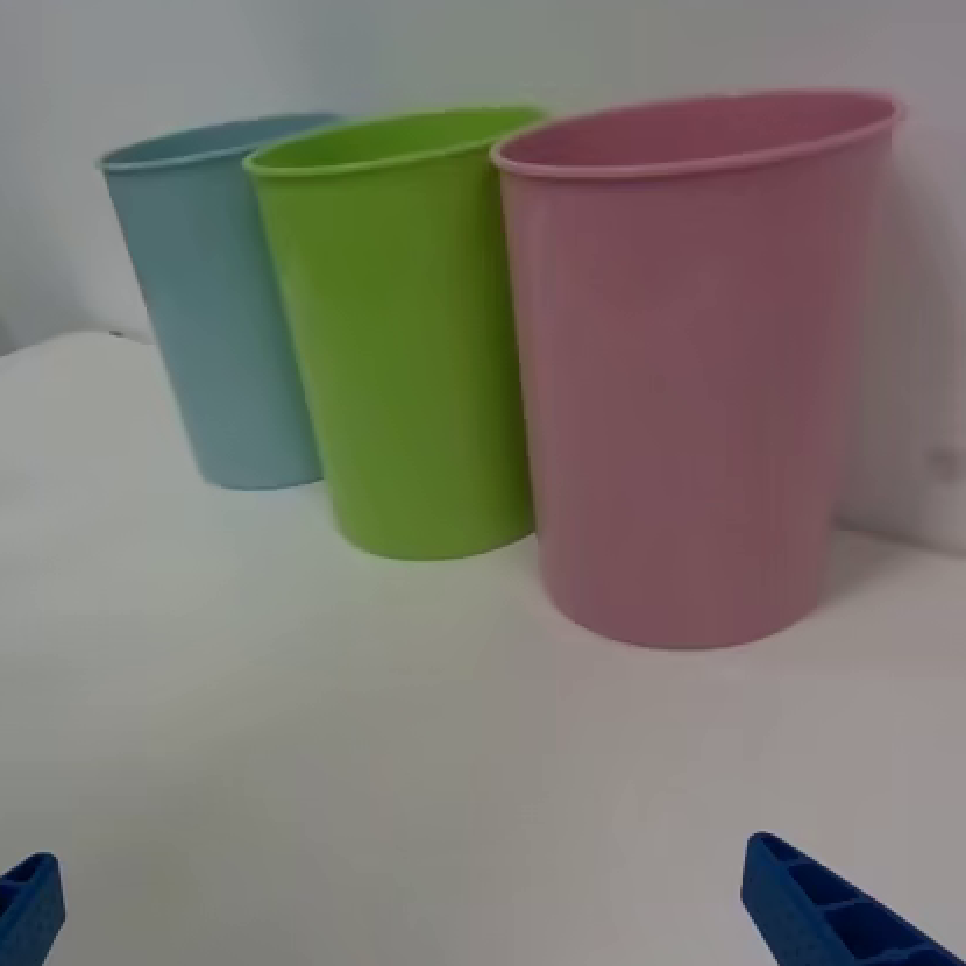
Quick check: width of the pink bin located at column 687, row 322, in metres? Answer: Approx. 0.142 metres
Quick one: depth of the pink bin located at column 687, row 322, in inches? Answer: Approx. 14.0 inches
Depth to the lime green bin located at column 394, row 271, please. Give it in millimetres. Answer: Approx. 447 millimetres
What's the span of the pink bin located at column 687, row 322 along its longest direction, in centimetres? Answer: Approx. 26.3 centimetres
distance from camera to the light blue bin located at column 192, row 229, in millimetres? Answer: Approx. 542 millimetres
